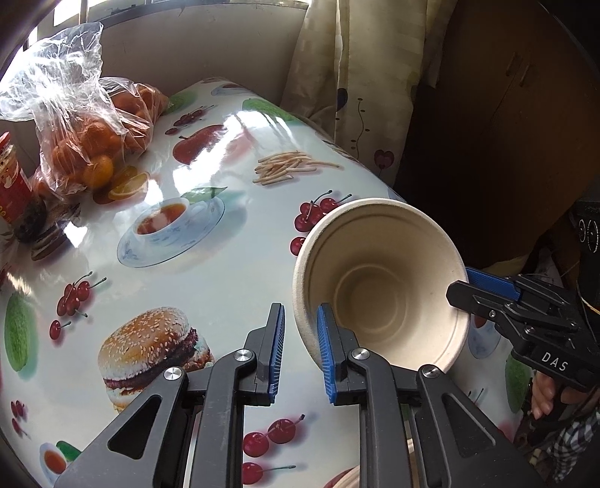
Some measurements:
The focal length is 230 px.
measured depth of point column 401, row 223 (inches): 6.3
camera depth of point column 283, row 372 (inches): 5.5
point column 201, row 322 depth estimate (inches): 5.8
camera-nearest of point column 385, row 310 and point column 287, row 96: point column 385, row 310
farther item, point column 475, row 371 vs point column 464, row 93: point column 464, row 93
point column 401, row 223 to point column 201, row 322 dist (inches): 6.4
